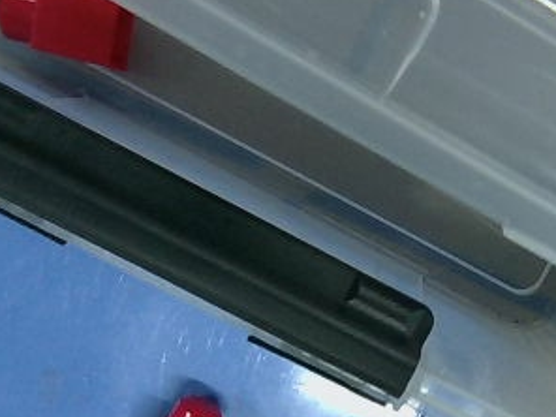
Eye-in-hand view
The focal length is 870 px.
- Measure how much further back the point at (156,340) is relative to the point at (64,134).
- By about 17.3 centimetres.
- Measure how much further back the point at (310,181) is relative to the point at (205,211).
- By about 16.0 centimetres.
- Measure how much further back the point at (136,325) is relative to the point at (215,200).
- By about 17.4 centimetres.
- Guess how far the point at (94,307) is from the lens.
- I'd estimate 47.2 centimetres.
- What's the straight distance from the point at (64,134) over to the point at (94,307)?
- roughly 19.2 centimetres
